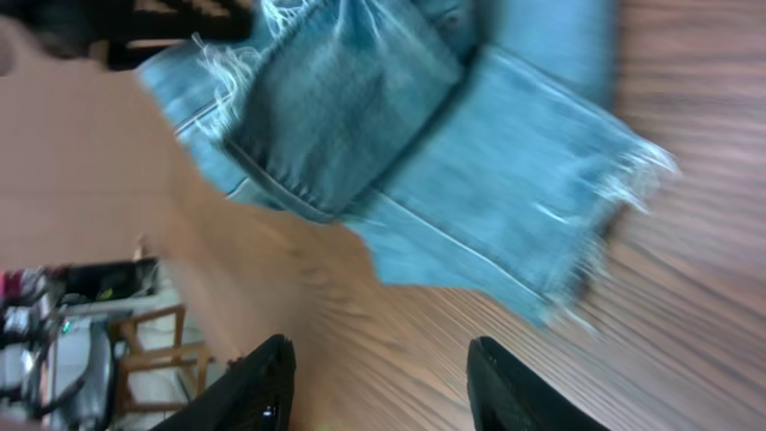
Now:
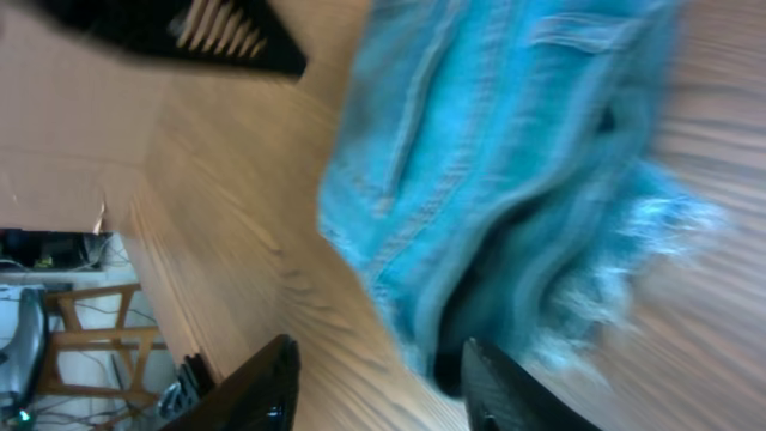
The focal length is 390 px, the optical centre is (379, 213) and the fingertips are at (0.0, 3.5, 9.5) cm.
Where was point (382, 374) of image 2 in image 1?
[401, 353]
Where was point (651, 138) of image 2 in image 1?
[609, 83]
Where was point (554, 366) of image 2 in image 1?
[547, 320]
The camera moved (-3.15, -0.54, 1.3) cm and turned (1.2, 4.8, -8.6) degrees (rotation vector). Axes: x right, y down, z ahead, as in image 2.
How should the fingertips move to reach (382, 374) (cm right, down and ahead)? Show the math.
In image 1: (401, 353)
Lens distortion: small
Without the rotation = (401, 353) rotated by (-1.2, -4.8, 8.6) degrees = (346, 362)
Parallax in x = 346 − 382 = -36 px
Pixels from centre = 346 − 379 = -33 px
Depth = (focal length × move right − pixels from centre × move ahead) ÷ parallax = (390 × (-3.15) − (-33) × 1.3) ÷ (-36) = (-1228.5 − (-42.9)) ÷ (-36) = -1185.6 ÷ (-36) = 32.9 cm
Right of the camera = (x − centre x) × depth ÷ focal length = (382 − 379) × 32.9 ÷ 390 = 0.3 cm
Down from the camera = (y − centre y) × depth ÷ focal length = (374 − 213) × 32.9 ÷ 390 = 13.6 cm
From the fingertips = (right, down, depth) − fingertips = (0.3, 13.6, 32.9) − (0.0, 3.5, 9.5) = (0.3, 10.1, 23.4) cm
Would closing now pinch that exact spot? no
